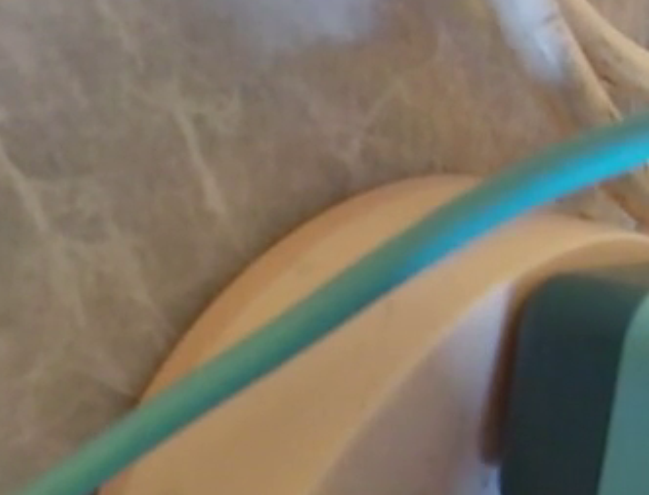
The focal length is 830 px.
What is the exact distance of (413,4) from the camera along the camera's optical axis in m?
0.095

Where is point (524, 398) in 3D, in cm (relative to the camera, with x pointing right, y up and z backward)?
(2.0, -1.4, -7.9)

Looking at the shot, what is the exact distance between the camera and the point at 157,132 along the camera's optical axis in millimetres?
80

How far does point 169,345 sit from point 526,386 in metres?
0.038

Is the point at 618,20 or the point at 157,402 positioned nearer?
the point at 157,402

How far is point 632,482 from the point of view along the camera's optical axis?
69 millimetres

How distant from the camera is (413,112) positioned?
10.0cm

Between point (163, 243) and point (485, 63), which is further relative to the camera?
point (485, 63)

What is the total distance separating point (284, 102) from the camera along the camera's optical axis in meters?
0.089

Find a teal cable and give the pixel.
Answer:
(219,359)

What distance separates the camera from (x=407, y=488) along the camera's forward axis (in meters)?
0.077

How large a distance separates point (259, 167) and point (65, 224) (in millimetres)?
22

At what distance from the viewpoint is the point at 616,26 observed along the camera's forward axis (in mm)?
122

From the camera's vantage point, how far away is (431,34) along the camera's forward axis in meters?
0.099

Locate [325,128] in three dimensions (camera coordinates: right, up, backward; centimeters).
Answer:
(0.0, 1.3, -9.3)

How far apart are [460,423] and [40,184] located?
0.046 metres

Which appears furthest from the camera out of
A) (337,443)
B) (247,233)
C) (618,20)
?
(618,20)

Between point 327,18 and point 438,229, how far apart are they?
1.04 inches
